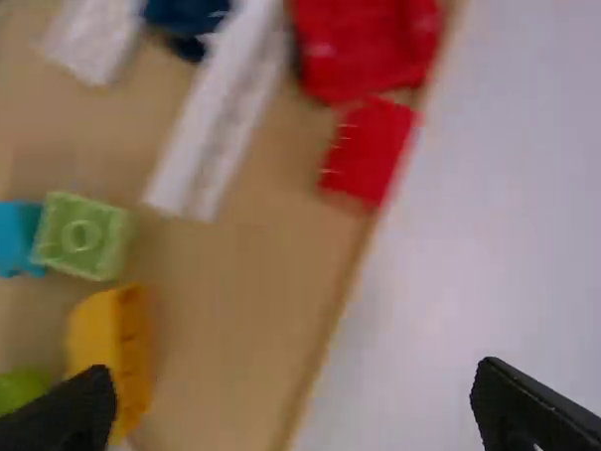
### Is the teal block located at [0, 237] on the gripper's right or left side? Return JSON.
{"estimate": "left"}

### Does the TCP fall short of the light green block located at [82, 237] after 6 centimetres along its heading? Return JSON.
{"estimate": true}

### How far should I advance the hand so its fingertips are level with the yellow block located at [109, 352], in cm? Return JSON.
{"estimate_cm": 5.3}

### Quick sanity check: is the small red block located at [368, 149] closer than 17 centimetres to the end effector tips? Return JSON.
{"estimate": true}

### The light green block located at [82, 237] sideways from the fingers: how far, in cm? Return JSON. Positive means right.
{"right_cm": -9.3}

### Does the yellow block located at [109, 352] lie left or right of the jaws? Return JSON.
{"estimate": "left"}

